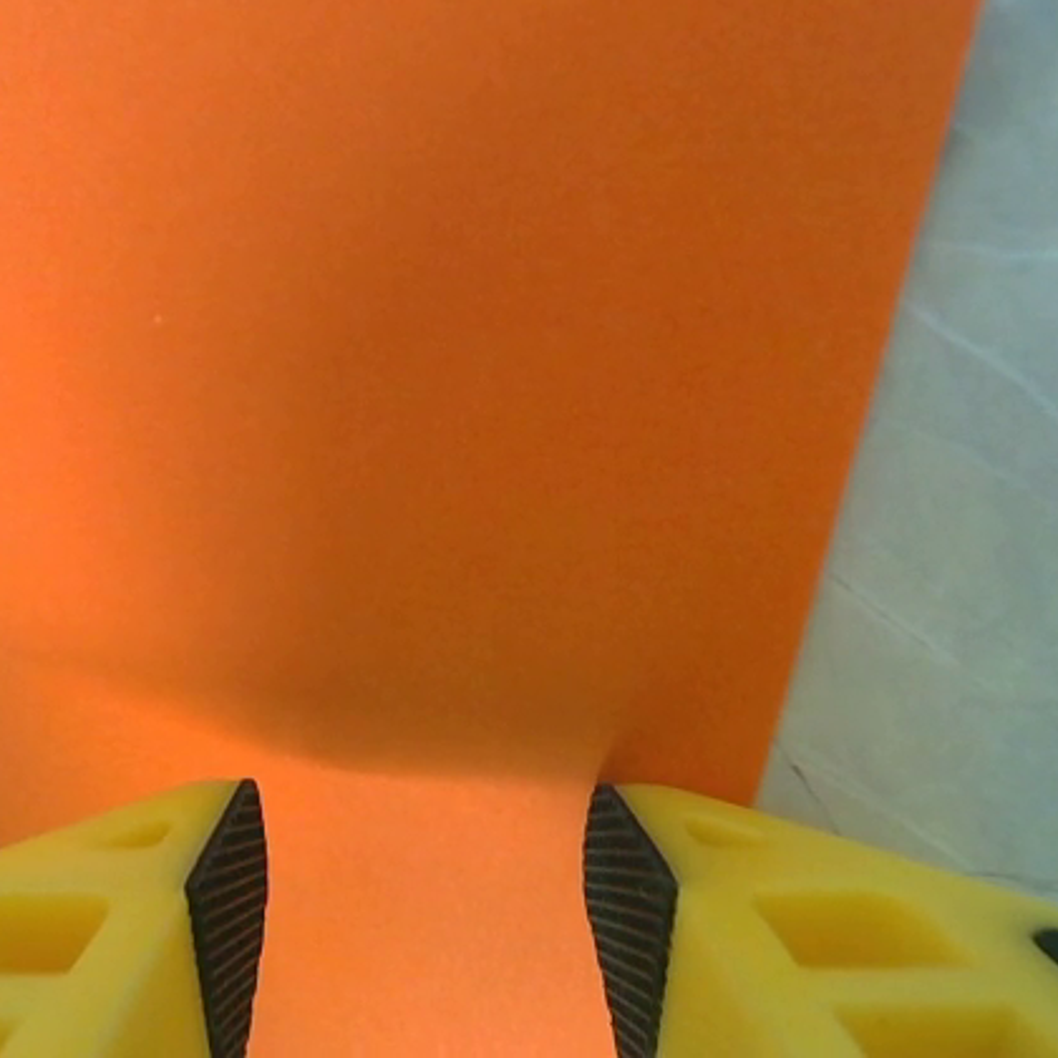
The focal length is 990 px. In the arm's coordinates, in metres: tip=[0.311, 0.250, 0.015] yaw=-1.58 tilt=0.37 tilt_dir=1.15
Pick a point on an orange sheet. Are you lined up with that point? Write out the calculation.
Orange sheet: pixel (371, 316)
Going straight down, the gripper lands at: (447, 796)
Offset right in the image: about -0.004 m
Offset up in the image: about 0.048 m
Image right, in the arm's axes = (cos(yaw), sin(yaw)) = (cos(-1.58), sin(-1.58)) = (-0.009, -1.000)
Image up, in the arm's axes = (-sin(yaw), cos(yaw)) = (1.000, -0.009)
Move = offset right * image right + offset up * image up = -0.004 * (-0.009, -1.000) + 0.048 * (1.000, -0.009) = (0.048, 0.004) m
New position = tip + move = (0.311, 0.250) + (0.048, 0.004) = (0.359, 0.254) m
Distance to move = sqrt(0.048^2 + 0.004^2) = 0.048 m
Lined up (within 0.02 m)? 0.048 >= 0.02, so no
